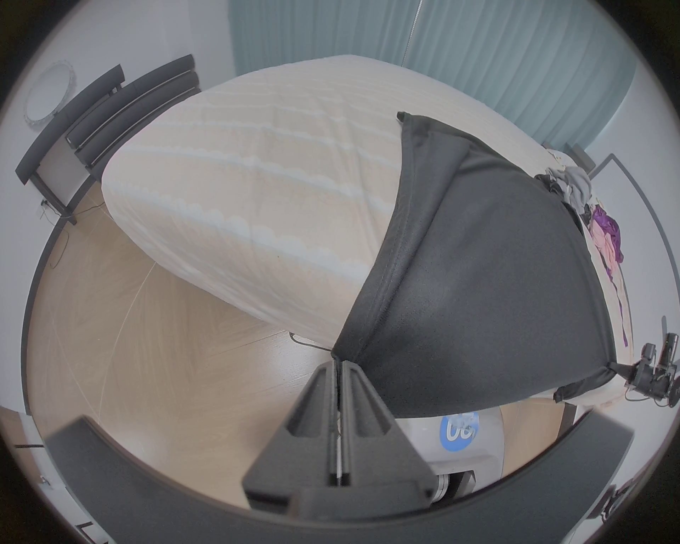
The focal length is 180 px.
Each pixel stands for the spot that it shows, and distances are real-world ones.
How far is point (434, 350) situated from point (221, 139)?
1.129 feet

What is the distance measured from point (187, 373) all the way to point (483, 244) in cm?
74.0

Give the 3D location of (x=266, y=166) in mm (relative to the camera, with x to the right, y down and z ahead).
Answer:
(-77, -112, 171)

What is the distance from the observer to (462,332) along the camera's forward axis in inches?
5.42

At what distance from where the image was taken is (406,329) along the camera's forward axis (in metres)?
0.138

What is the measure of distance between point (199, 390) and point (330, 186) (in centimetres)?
63.1

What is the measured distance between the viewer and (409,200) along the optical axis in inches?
6.65

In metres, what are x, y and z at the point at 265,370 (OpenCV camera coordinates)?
(-0.205, 0.275, 0.452)

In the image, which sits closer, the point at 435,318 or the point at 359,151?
the point at 435,318

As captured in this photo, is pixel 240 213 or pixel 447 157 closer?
pixel 240 213

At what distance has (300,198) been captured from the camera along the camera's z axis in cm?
16.0

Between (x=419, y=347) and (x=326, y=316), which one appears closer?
(x=419, y=347)

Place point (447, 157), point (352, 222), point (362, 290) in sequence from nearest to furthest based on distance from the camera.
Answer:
1. point (362, 290)
2. point (352, 222)
3. point (447, 157)

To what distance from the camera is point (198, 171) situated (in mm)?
162

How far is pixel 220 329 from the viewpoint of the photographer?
0.475 m

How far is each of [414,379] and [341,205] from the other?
163 mm

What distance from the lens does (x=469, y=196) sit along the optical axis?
18.7cm

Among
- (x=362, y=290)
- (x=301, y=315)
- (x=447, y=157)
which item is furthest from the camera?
(x=447, y=157)

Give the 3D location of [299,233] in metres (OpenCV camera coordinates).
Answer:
(-0.034, -0.032, 0.149)

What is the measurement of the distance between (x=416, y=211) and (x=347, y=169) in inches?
3.35

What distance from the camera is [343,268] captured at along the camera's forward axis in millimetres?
146

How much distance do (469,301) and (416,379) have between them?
0.082 metres

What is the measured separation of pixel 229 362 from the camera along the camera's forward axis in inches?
17.47
